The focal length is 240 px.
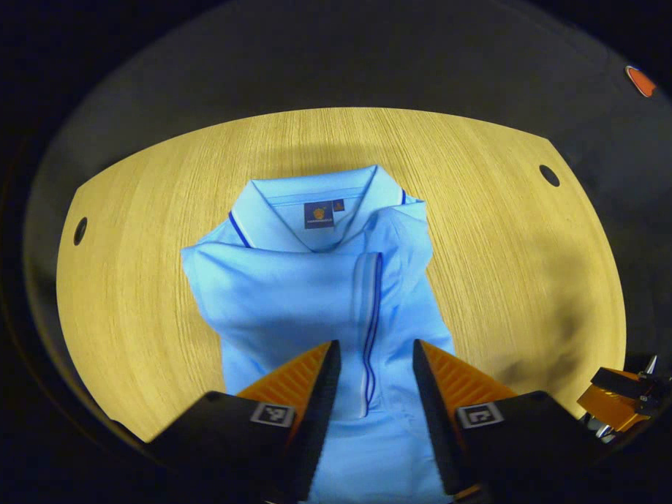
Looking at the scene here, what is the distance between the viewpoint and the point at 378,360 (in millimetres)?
175

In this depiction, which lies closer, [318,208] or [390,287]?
[390,287]

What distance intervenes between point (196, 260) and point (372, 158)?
236 mm

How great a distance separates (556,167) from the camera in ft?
0.943

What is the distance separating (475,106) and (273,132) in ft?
1.068

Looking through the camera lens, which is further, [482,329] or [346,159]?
[346,159]

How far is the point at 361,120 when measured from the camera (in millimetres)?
286

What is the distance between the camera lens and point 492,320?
0.196 m

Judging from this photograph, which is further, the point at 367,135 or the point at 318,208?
the point at 367,135

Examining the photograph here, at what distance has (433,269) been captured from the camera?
217mm

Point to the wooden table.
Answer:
(150,266)

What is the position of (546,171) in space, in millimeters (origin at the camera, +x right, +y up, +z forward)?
(381, 180, 279)

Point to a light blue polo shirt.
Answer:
[319,295]

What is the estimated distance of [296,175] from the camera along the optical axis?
0.251 m

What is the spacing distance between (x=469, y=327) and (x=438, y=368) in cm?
12.7

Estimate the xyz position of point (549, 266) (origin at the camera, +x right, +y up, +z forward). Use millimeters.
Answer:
(283, -21, 216)

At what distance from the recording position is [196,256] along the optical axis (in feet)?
0.672

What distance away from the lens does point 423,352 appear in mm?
119

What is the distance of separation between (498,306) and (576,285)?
0.592ft
